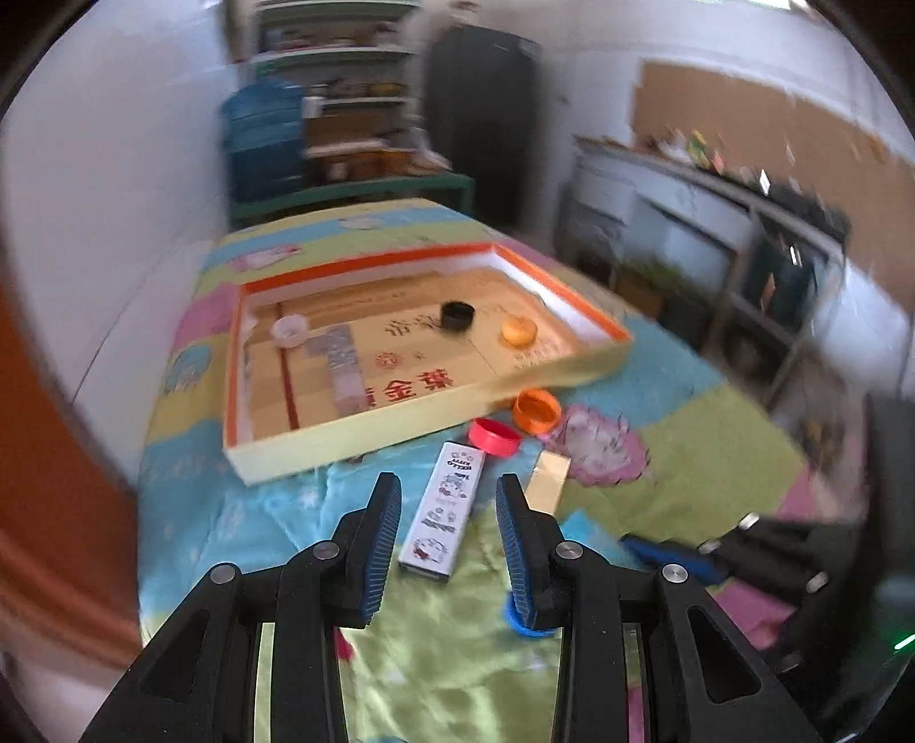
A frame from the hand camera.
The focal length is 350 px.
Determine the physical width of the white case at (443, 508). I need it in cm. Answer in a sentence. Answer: In reality, the white case at (443, 508) is 2.5cm wide.
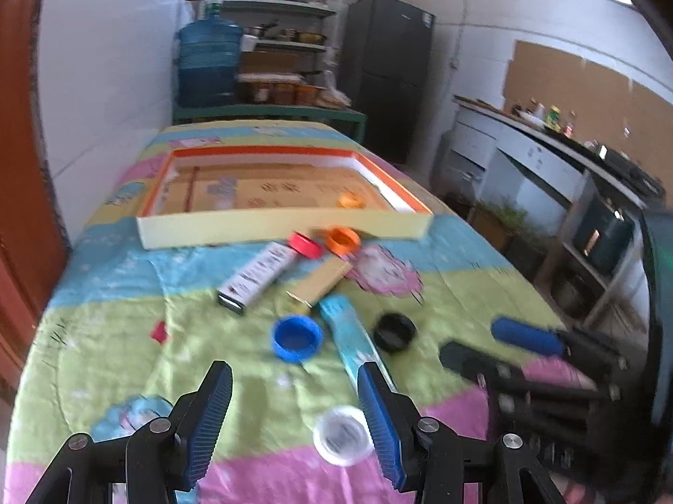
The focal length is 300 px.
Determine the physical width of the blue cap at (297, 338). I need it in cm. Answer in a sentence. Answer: In reality, the blue cap at (297, 338) is 3.2cm wide.
